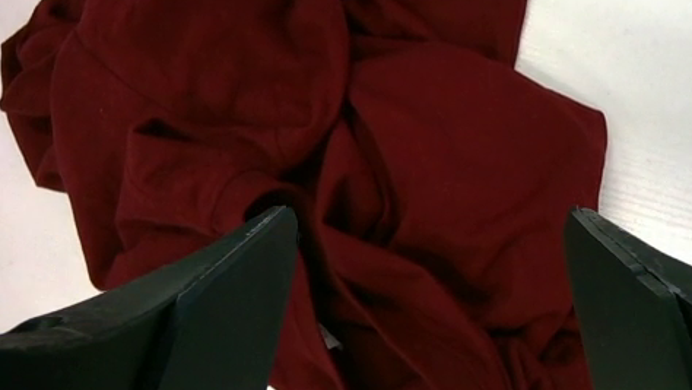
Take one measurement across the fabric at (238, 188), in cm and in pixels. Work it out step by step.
True span ≈ 31.4 cm
Opposite edges: (43, 186), (598, 192)
Span in the image = √((598 − 43)² + (192 − 186)²) = 555 px
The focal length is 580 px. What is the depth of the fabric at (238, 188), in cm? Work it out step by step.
Depth = focal length × true span / span in the image = 580 × 31.4 / 555 = 32.8 cm
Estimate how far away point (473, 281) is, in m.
0.288
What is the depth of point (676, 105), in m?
0.332
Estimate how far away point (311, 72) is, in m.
0.312
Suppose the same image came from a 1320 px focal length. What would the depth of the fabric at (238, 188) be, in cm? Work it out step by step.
Depth = focal length × true span / span in the image = 1320 × 31.4 / 555 = 74.7 cm
